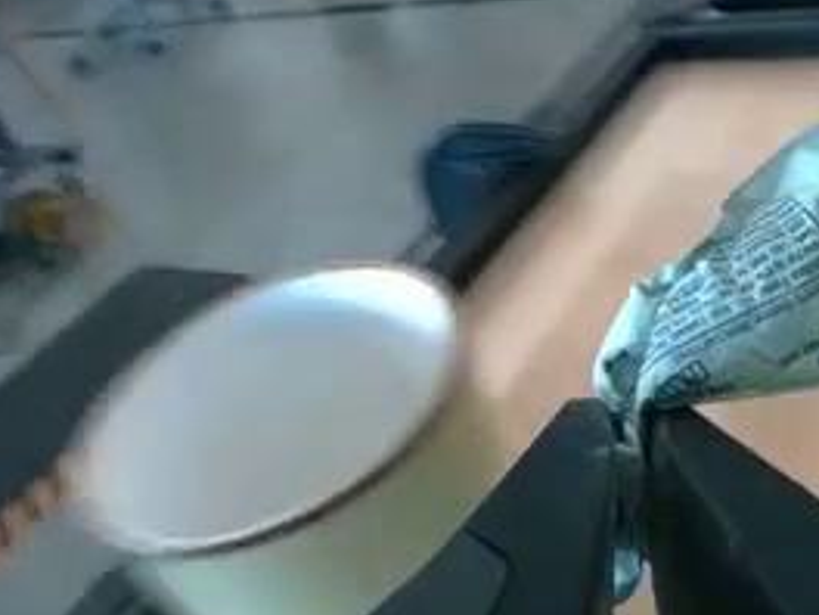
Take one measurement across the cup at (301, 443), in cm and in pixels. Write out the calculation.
Actual span ≈ 9.0 cm
Edges: (140, 583), (455, 312)
Span in pixels = √((455 − 140)² + (583 − 312)²) = 416 px
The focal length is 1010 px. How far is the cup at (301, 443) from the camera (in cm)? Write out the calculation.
Distance = focal length × actual span / span in pixels = 1010 × 9.0 / 416 = 21.9 cm
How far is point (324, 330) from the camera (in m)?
0.252
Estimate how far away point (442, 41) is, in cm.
313.1
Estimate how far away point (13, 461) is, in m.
1.951
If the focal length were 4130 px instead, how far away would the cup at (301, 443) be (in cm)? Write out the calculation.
Distance = focal length × actual span / span in pixels = 4130 × 9.0 / 416 = 89.4 cm
